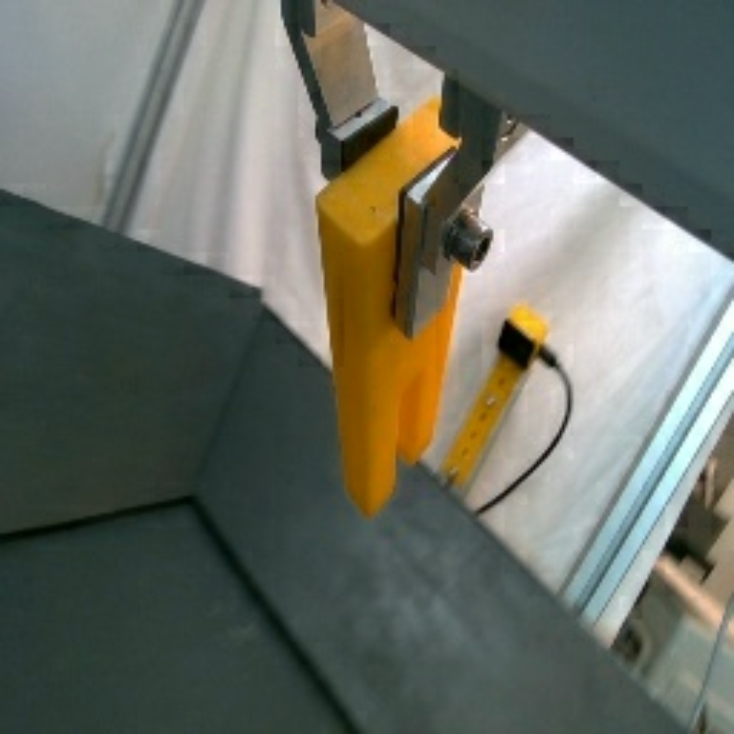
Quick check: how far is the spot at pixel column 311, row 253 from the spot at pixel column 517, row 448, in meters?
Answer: About 0.391 m.
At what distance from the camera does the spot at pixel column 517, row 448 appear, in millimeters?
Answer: The spot at pixel column 517, row 448 sits about 567 mm away.
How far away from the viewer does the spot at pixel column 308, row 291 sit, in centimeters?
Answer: Close to 73.2 cm.
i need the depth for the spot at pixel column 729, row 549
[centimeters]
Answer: 315.8 cm from the camera.
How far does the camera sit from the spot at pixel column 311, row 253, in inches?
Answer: 28.9 in, roughly.
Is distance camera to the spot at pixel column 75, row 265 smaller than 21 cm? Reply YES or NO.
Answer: NO
